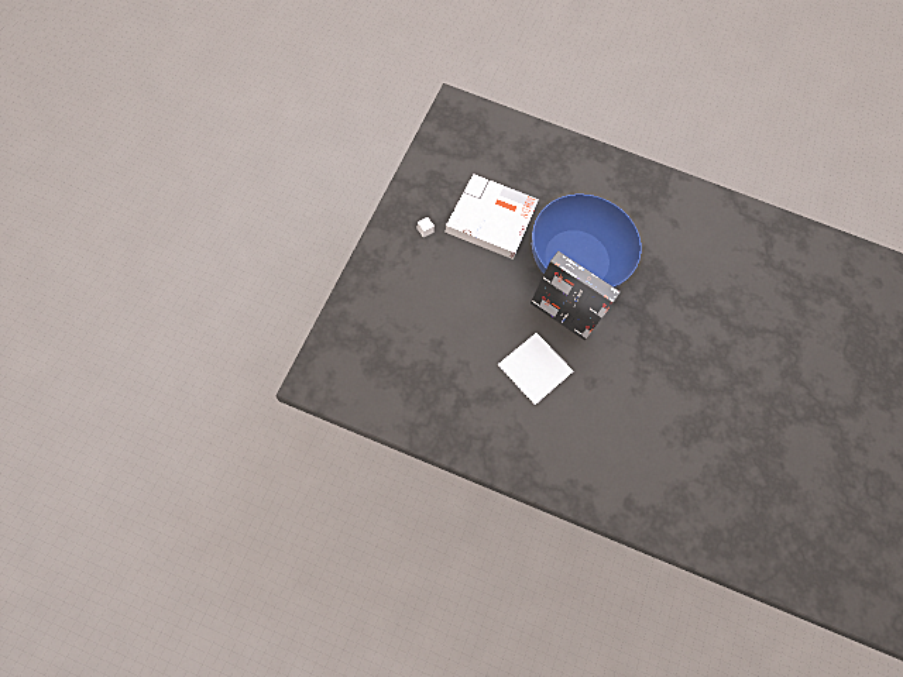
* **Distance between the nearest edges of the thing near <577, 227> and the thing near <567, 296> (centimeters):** 0.8
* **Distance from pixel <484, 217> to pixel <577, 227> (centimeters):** 14.8
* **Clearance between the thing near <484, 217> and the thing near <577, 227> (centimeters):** 2.1
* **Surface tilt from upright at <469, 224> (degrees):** 82
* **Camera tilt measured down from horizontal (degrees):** 68
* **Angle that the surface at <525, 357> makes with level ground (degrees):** 0
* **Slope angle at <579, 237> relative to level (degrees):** 2
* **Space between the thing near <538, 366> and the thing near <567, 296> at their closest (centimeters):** 3.5
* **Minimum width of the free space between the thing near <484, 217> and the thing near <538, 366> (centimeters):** 12.4
